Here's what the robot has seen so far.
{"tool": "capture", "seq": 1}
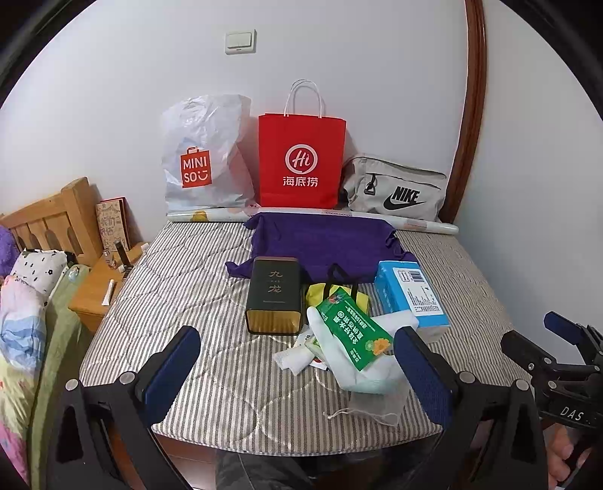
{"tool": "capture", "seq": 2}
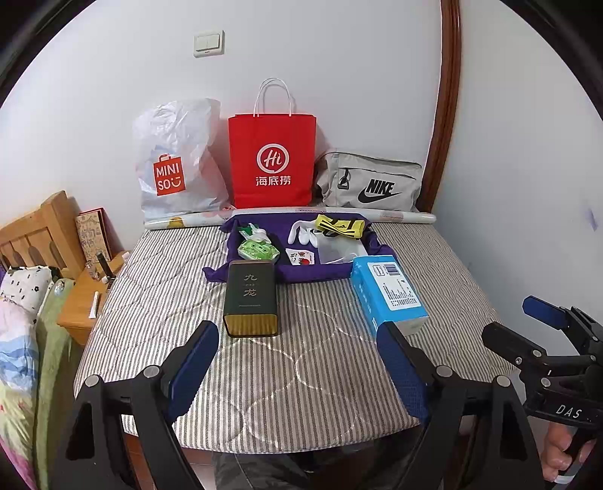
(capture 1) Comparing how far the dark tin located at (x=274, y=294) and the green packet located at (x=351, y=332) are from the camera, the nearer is the green packet.
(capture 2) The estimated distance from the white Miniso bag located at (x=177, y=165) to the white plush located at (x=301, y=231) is 352 mm.
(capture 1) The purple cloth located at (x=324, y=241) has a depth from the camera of 546 mm.
